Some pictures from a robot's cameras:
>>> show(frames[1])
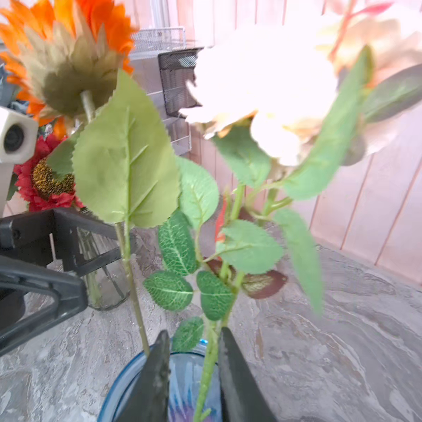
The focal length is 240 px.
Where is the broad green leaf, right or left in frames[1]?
left
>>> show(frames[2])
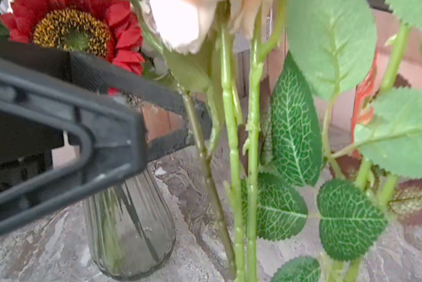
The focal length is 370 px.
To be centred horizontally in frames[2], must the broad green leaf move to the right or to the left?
left
